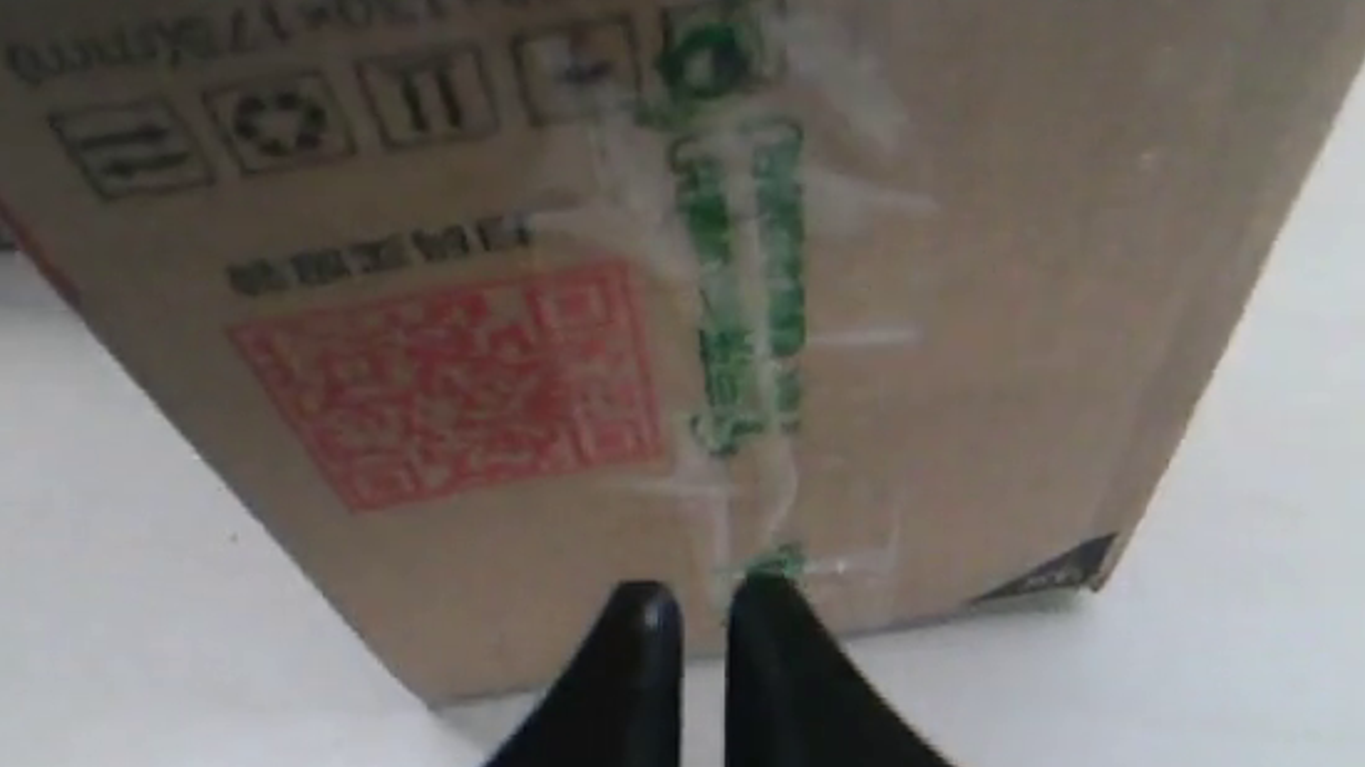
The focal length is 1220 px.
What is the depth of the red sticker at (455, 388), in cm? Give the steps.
Real span ≈ 4.3 cm
Endpoints: (284, 420), (648, 354)
Span in the image = √((648 − 284)² + (420 − 354)²) = 370 px
Depth = focal length × real span / span in the image = 1220 × 4.3 / 370 = 14.2 cm
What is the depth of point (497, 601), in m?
0.19
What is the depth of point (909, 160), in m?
0.12
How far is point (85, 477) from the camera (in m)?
0.27
